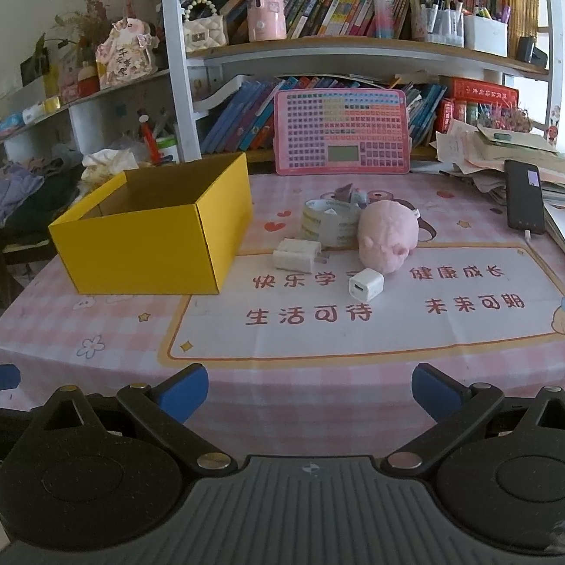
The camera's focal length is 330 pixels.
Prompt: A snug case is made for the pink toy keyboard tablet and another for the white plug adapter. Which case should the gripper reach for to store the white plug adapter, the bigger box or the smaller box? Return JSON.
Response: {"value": "the smaller box"}

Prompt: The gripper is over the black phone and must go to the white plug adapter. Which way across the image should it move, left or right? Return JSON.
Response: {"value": "left"}

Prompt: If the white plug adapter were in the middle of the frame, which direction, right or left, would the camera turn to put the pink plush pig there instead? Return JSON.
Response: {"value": "right"}

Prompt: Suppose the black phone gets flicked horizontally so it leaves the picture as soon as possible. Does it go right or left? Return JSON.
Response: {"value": "right"}

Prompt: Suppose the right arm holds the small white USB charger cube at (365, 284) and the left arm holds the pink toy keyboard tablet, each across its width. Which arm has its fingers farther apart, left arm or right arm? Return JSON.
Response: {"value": "left arm"}

